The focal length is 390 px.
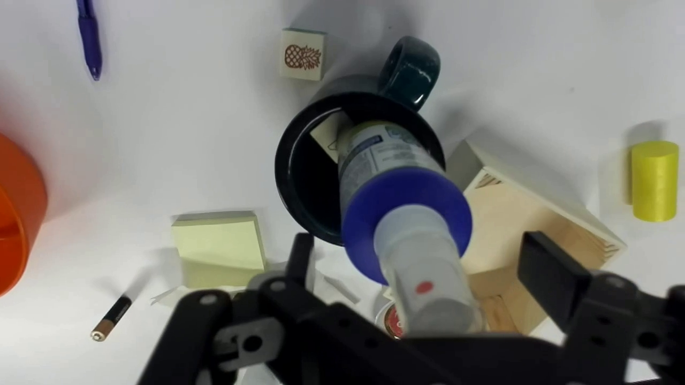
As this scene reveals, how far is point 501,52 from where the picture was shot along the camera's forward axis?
29.2 centimetres

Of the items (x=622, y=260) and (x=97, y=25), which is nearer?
(x=97, y=25)

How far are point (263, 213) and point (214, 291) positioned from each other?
0.256 m

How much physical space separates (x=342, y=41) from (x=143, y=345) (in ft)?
1.291

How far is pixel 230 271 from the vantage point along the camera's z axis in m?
0.374

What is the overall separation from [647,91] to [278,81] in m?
0.284

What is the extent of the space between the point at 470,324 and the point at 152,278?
0.372 m

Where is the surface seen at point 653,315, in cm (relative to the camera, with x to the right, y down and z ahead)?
(8.7, 3.4, 11.2)

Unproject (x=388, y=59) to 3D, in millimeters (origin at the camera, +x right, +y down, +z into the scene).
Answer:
(30, -97, 278)

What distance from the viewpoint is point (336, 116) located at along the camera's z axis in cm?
26.1

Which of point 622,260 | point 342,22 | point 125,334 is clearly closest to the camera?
point 342,22

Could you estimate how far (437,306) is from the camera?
0.113m

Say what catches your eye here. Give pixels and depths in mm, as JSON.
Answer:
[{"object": "small pineapple-stamped block", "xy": [302, 56], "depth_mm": 270}, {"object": "dark green mug", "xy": [305, 186], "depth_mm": 262}]

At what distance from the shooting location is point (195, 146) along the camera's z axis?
33.4 centimetres

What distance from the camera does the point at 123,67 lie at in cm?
30.7

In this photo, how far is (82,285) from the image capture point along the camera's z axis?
1.336ft

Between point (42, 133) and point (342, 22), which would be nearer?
point (342, 22)

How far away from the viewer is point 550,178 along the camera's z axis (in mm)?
336
